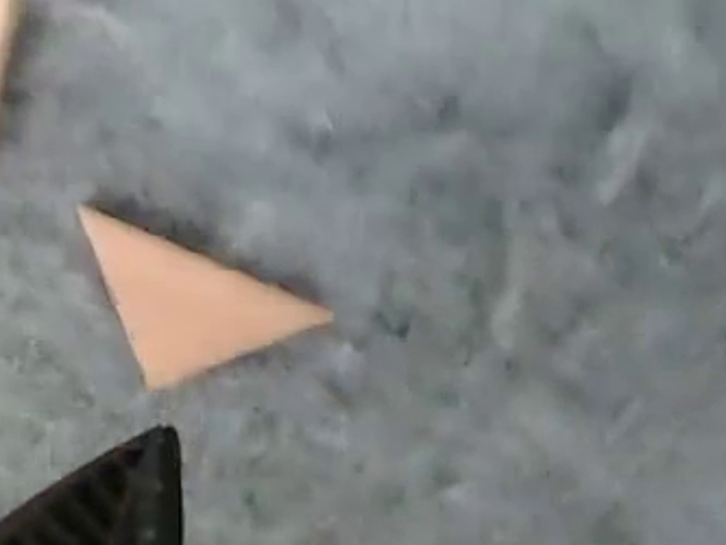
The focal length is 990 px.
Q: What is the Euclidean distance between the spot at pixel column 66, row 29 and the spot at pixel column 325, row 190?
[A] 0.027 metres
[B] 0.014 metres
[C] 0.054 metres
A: C
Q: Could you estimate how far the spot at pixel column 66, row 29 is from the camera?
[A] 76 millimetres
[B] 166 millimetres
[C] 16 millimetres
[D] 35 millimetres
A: B
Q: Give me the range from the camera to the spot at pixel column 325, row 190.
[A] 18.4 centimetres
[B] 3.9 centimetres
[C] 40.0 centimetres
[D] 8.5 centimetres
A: A
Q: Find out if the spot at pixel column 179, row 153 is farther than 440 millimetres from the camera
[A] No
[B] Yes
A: A
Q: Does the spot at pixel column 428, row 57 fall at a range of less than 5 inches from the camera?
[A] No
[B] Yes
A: A
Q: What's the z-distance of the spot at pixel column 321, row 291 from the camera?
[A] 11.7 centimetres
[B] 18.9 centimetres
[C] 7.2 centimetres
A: B
